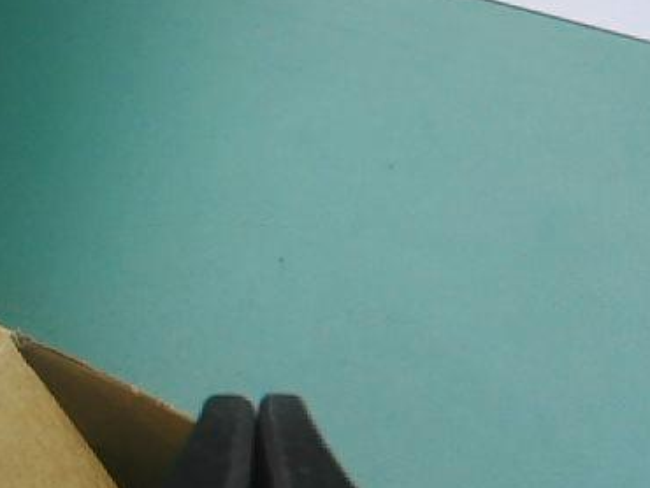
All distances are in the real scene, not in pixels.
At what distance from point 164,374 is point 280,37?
22.2 cm

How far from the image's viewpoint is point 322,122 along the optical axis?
0.502m

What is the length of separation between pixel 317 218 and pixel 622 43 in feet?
0.779

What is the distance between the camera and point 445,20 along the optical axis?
0.550 meters

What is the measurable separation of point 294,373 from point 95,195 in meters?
0.143

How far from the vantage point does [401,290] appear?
462mm

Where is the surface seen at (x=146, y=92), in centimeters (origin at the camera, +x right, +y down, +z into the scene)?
(-10.3, -8.8, 49.3)

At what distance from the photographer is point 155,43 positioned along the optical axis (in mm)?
509

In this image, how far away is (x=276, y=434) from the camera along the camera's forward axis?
10.5 cm

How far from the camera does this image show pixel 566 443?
440mm

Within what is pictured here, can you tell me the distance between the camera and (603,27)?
570mm

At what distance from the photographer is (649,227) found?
0.504m

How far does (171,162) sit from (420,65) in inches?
6.52

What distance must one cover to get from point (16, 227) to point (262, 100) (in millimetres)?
157

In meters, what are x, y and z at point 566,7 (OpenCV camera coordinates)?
(0.153, -0.151, 0.572)

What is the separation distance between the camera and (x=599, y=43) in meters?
0.561

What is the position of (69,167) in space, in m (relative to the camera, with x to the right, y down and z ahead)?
(-0.140, -0.042, 0.464)

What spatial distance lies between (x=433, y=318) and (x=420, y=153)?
101 millimetres
